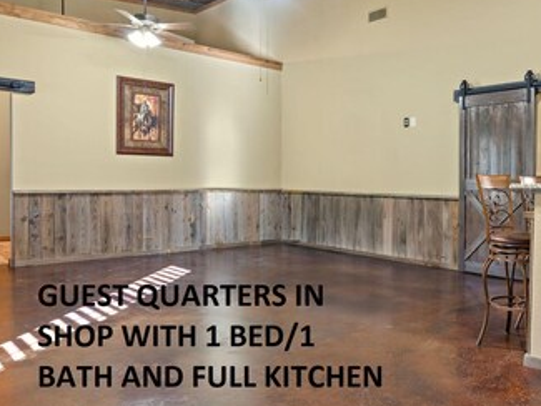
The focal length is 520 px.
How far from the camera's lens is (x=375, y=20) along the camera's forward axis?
6.78 metres

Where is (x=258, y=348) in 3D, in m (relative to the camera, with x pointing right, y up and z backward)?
(-0.05, -0.98, -3.65)

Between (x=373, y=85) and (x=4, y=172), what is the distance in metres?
6.70

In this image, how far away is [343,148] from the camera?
7.52 metres

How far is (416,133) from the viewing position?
250 inches

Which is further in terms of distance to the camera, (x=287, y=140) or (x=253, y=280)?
(x=287, y=140)

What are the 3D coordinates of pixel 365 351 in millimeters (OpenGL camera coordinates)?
(647, -988, -3447)

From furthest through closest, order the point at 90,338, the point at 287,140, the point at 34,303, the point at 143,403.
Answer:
the point at 287,140
the point at 34,303
the point at 90,338
the point at 143,403

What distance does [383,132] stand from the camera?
6817 mm

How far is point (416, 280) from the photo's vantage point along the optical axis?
18.3 ft

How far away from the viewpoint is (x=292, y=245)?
28.0 feet

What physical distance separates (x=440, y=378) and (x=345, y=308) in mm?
1651

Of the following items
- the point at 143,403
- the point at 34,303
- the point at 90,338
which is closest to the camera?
the point at 143,403

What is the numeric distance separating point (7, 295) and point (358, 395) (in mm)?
4017

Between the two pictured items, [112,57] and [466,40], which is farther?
[112,57]

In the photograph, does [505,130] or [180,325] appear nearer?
[180,325]

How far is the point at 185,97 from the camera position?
318 inches

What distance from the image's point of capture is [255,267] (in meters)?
6.66

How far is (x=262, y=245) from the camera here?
28.3 ft

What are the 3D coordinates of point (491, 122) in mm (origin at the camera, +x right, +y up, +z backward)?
(2495, 907, -5437)

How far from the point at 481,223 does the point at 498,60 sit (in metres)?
1.87

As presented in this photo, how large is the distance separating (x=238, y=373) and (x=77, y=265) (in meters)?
4.44

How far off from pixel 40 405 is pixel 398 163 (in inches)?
193
